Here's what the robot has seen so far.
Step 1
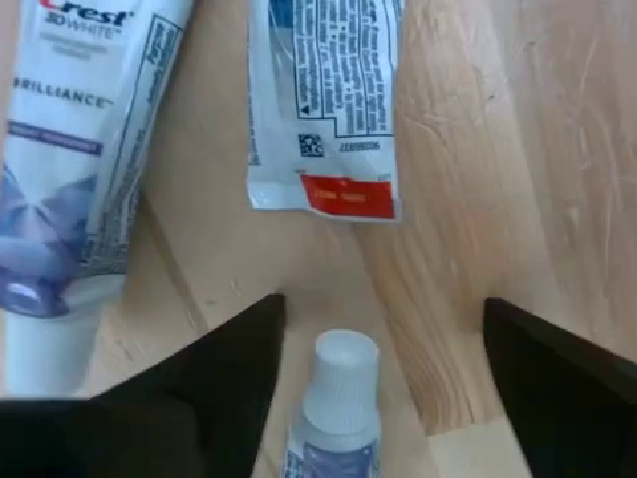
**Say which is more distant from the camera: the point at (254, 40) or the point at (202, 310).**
the point at (202, 310)

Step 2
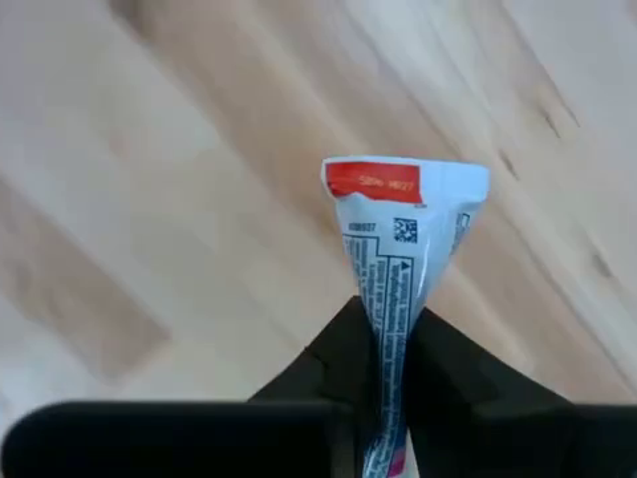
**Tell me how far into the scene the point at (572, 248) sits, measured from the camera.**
21.6cm

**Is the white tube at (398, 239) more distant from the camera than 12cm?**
nope

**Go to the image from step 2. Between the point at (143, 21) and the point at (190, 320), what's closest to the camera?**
the point at (143, 21)

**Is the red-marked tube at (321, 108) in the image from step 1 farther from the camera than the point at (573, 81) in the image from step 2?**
nope

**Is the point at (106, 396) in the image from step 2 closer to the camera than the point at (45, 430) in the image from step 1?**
nope

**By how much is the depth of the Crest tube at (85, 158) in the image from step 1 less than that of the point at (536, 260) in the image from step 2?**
13.5cm

